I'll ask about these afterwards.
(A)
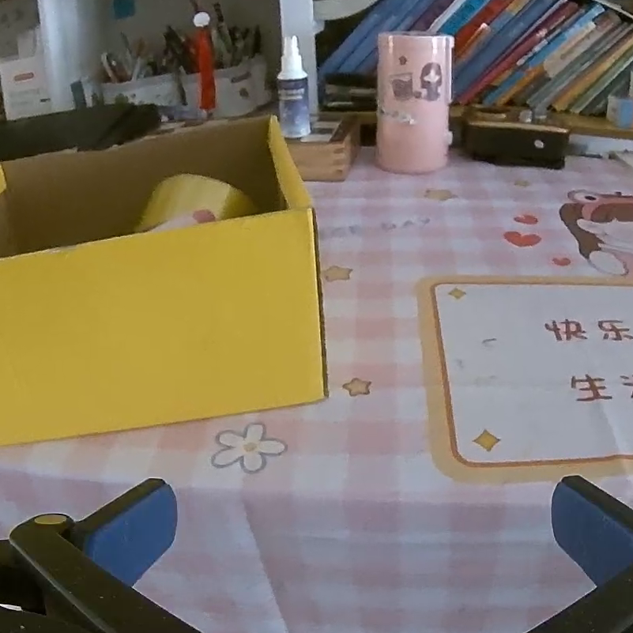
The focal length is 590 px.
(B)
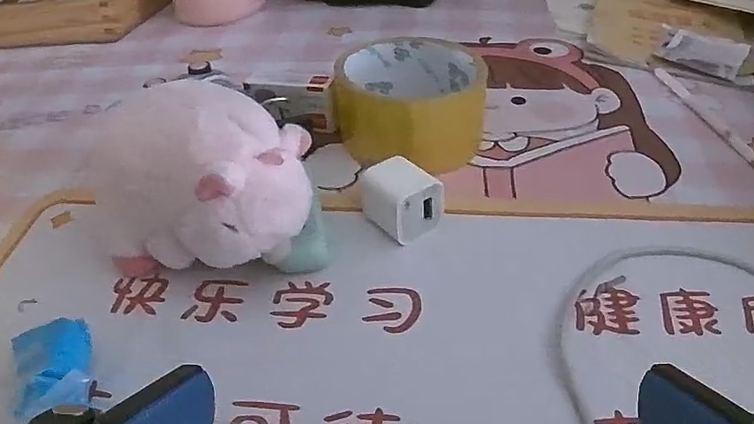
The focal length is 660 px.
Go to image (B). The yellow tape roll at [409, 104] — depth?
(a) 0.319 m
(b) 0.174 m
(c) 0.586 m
a
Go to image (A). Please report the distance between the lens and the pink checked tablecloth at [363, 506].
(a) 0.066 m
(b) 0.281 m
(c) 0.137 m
b
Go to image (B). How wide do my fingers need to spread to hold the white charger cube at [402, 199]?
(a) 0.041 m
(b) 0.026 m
a
